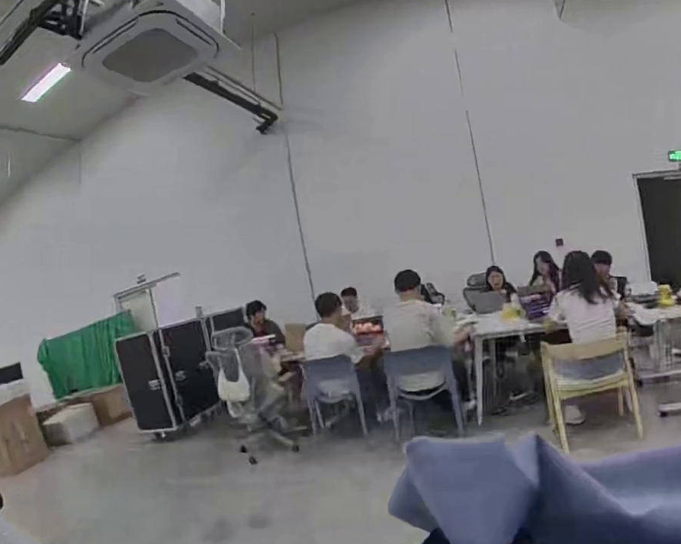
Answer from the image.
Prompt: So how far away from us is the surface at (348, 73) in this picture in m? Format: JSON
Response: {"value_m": 6.00}

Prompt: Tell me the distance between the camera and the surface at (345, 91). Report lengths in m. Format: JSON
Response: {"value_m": 6.01}

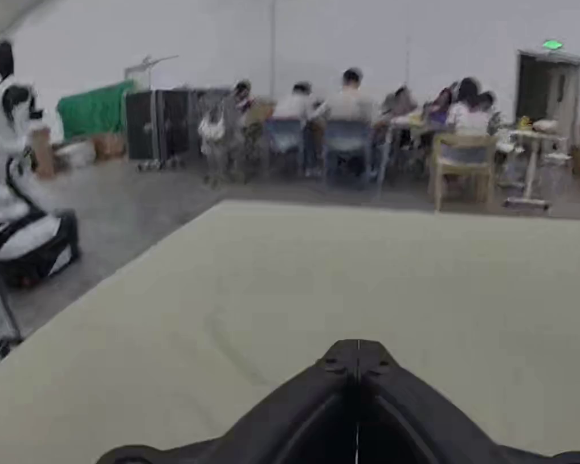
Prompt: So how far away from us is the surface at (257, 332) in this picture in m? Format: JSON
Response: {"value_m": 0.68}

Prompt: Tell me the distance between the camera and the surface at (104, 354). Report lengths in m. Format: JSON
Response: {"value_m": 0.61}

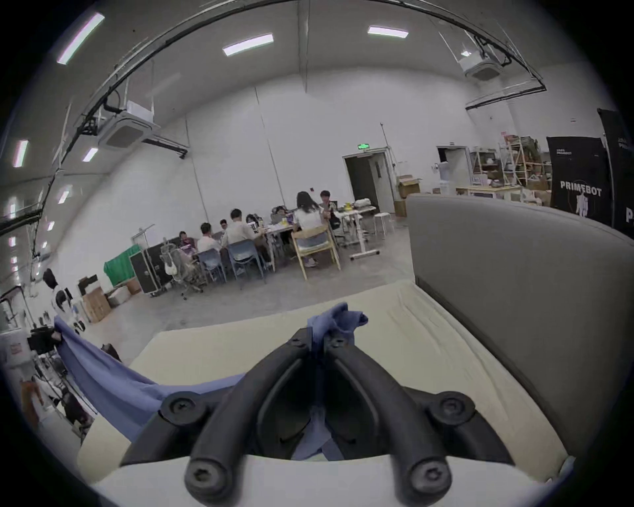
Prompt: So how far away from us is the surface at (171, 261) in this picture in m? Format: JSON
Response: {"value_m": 2.82}

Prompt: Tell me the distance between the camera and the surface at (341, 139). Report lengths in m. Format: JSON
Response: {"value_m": 5.02}

